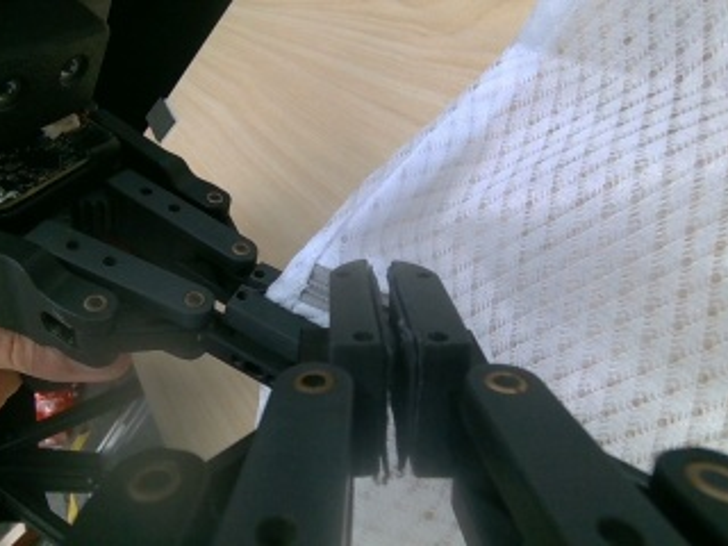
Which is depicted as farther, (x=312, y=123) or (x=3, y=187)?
(x=312, y=123)

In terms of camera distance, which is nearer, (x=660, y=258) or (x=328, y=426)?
(x=328, y=426)

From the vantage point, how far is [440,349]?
7.5 centimetres

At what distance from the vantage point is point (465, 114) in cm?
16.7

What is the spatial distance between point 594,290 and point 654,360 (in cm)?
2.4

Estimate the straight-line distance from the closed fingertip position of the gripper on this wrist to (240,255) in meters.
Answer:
0.044

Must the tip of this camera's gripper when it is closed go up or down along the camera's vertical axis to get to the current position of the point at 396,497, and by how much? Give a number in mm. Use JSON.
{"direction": "down", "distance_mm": 64}

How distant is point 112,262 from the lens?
0.114 m

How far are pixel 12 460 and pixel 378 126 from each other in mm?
1463

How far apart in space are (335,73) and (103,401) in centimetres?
137.8

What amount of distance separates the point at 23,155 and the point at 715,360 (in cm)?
18.2

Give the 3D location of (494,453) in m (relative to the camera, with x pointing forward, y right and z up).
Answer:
(0.060, 0.016, -0.022)

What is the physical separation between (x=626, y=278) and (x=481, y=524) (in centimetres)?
9.3

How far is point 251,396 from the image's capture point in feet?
0.705

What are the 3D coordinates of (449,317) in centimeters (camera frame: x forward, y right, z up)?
(8.3, 1.4, -0.7)

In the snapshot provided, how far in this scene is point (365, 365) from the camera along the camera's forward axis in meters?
0.076

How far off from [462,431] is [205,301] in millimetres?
64

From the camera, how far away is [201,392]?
23.6 centimetres

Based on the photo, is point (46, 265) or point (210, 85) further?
point (210, 85)

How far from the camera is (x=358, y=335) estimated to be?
0.079m

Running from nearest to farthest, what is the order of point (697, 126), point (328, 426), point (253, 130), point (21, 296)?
point (328, 426)
point (21, 296)
point (697, 126)
point (253, 130)

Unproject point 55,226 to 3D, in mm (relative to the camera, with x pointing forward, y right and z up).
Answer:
(118, -77, 12)

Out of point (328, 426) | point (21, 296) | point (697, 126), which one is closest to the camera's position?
point (328, 426)

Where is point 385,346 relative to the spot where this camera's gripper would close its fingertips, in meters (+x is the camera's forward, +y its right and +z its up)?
(-0.034, 0.001, -0.005)

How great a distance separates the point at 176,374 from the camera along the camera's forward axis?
9.96 inches

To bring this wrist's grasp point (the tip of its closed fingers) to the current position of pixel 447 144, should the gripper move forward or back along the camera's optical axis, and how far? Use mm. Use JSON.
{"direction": "forward", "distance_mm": 56}

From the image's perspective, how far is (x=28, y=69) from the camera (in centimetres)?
11.2
